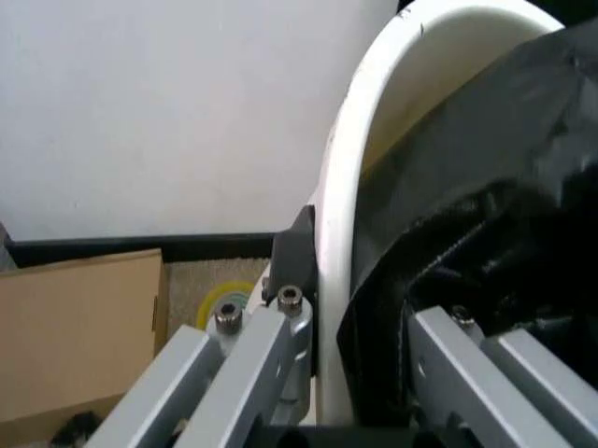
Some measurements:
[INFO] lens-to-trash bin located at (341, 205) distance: 0.096 m
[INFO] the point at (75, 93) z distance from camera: 0.402 m
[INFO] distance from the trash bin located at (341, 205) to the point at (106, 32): 0.410 m
